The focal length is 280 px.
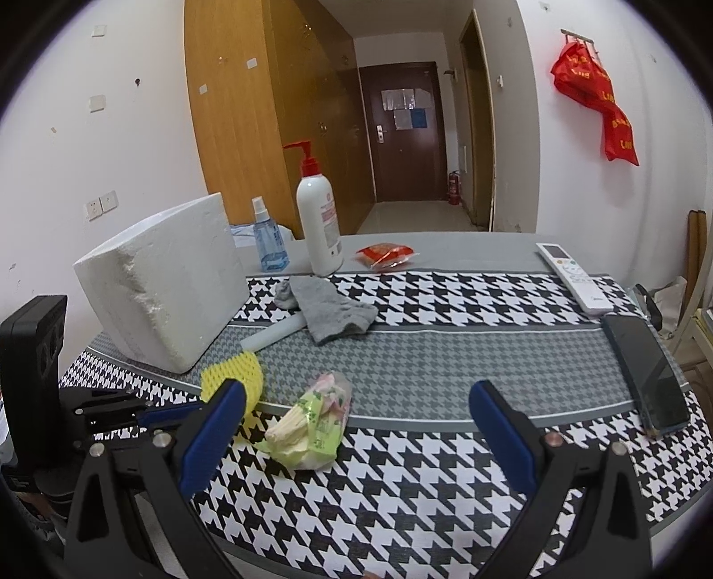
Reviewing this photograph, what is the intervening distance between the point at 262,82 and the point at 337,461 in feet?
5.27

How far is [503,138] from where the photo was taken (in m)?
1.33

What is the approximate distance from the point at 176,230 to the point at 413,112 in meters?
3.75

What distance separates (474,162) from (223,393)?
9.308 feet

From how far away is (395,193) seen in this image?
3.64 metres

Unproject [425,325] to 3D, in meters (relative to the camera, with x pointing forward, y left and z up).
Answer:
(0.281, -0.072, -0.023)

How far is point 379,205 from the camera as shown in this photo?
11.769 feet

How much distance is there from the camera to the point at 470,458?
0.15m

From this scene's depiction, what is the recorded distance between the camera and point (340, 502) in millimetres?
144

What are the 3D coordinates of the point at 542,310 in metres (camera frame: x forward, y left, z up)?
(0.269, -0.219, -0.008)

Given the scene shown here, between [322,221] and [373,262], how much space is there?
0.309 ft

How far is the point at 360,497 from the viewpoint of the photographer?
0.14 m

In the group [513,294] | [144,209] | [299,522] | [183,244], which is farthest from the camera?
[144,209]

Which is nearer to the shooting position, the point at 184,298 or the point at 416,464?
the point at 416,464

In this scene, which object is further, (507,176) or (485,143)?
(485,143)

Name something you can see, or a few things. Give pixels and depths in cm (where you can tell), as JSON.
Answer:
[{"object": "red packet", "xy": [386, 256], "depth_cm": 38.1}, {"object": "remote", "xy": [573, 276], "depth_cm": 28.1}, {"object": "blue spray bottle", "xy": [268, 243], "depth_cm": 42.8}, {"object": "phone", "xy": [646, 379]}, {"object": "pump bottle", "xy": [317, 223], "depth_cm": 36.0}]

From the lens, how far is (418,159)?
10.790ft

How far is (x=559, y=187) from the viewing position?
0.94 meters
